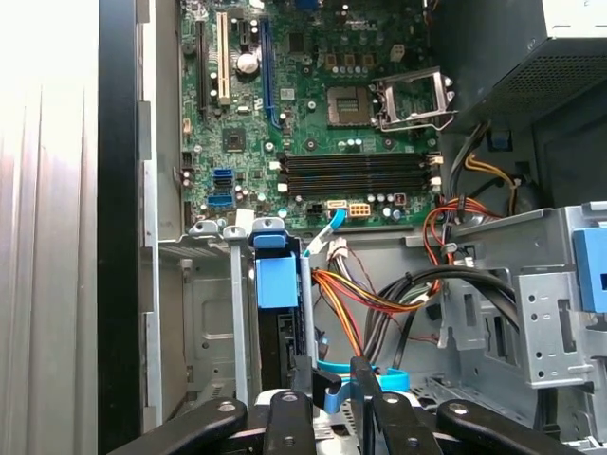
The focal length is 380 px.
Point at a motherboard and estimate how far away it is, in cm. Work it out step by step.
Pixel: (308, 95)
Opposite edges: (182, 115), (443, 115)
Size in pixels = 443 - 182 = 261 px
True size ~ 24.3 cm
Distance = focal length * true size / size in pixels = 380 * 24.3 / 261 = 35.4 cm
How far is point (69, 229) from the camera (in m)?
0.345
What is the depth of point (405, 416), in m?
0.105
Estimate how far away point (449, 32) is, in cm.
34.4
